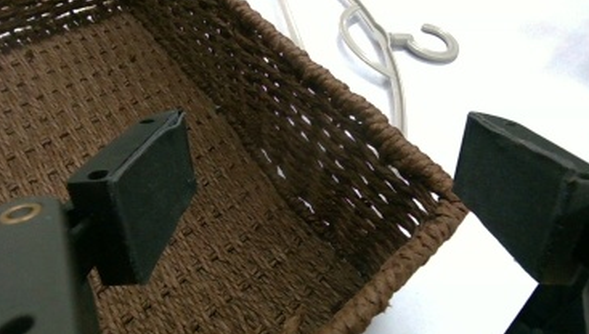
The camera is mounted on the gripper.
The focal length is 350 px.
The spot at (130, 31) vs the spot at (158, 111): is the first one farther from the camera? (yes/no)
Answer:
yes
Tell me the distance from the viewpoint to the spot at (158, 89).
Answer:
30.1 cm
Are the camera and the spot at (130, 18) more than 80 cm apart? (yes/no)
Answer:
no
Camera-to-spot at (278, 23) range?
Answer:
36.5 cm
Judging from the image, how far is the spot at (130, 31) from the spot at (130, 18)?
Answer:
2.0 cm
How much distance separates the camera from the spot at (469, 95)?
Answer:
32.6 cm
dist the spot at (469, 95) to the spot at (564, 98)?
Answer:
10.2 cm
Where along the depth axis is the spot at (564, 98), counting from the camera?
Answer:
33.5 cm
